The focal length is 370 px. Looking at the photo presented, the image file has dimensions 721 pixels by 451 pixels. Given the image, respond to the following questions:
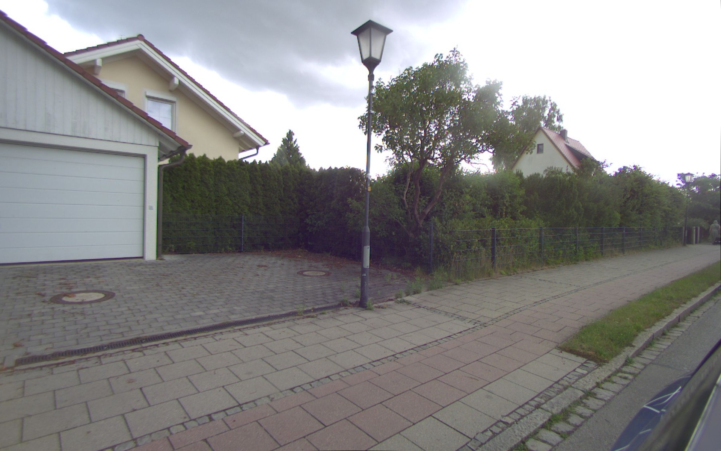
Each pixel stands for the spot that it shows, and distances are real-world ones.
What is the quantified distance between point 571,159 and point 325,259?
29.5 meters

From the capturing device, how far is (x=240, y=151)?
18.0m

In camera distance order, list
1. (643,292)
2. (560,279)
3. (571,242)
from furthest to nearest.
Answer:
1. (571,242)
2. (560,279)
3. (643,292)

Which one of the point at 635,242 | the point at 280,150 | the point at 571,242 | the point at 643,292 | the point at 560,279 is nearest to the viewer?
the point at 643,292

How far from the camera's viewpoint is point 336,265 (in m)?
9.17

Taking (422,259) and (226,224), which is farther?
(226,224)

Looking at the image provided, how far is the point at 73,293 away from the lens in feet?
17.9

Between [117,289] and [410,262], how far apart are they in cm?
584

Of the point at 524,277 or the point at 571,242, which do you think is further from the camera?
the point at 571,242

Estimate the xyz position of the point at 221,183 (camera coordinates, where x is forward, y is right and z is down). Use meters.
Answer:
(10.90, -3.92, -1.06)

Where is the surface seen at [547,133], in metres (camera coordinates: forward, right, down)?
(33.40, 17.22, -7.55)

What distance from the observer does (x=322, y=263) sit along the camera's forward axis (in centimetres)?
940

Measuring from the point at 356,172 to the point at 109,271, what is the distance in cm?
654

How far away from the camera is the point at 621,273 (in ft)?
31.1

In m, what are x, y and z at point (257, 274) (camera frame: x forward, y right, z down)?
(7.67, -2.02, 1.05)

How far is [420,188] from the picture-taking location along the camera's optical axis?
28.9ft

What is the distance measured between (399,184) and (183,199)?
234 inches

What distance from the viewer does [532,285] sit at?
24.4 feet

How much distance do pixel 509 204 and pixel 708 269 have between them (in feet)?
18.0

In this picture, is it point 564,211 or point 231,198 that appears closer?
point 231,198

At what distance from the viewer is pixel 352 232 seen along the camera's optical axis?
1067 cm

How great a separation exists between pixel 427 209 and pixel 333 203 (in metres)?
3.23

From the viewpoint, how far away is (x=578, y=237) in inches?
470
